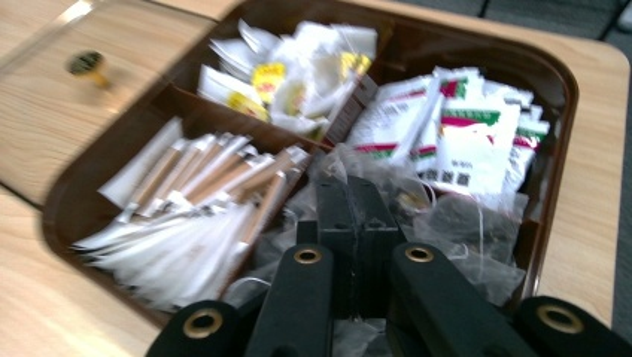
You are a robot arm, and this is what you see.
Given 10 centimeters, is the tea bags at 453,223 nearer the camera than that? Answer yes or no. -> no
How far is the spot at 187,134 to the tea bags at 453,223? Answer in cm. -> 19.0
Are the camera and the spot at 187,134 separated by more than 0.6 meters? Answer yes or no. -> no
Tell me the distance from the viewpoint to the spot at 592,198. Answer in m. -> 0.221
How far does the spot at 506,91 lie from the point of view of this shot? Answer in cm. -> 22.6
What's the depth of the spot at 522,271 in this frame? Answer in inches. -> 5.8
